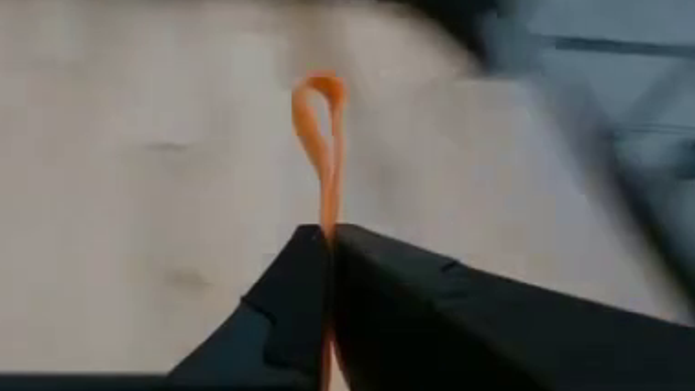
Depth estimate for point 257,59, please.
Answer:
Point 257,59 sits about 0.438 metres away.
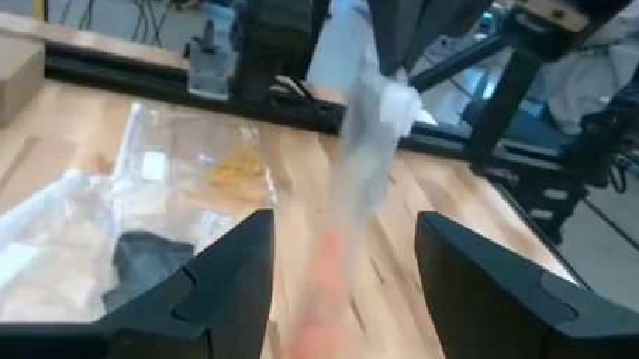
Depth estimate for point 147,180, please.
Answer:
Point 147,180 sits about 0.422 metres away.
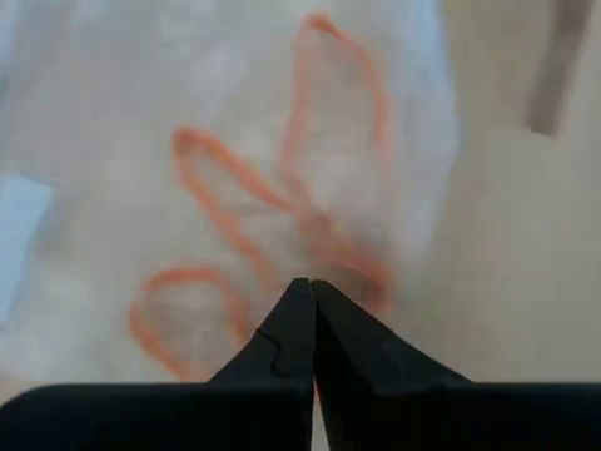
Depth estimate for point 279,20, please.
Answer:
Point 279,20 sits about 0.139 metres away.
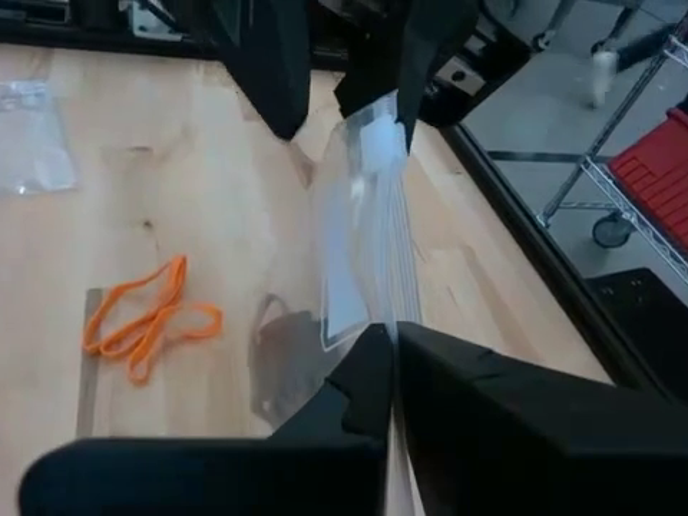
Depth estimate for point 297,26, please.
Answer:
Point 297,26 sits about 0.128 metres away.
